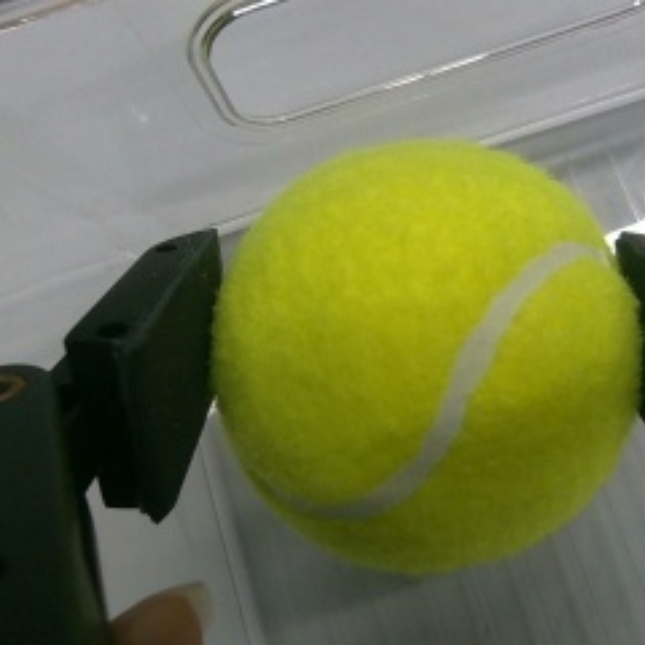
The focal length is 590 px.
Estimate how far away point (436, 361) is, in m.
0.076
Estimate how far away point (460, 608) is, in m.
0.118
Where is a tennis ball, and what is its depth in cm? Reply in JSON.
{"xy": [428, 329], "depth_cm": 7.7}
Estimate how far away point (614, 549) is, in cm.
11.6
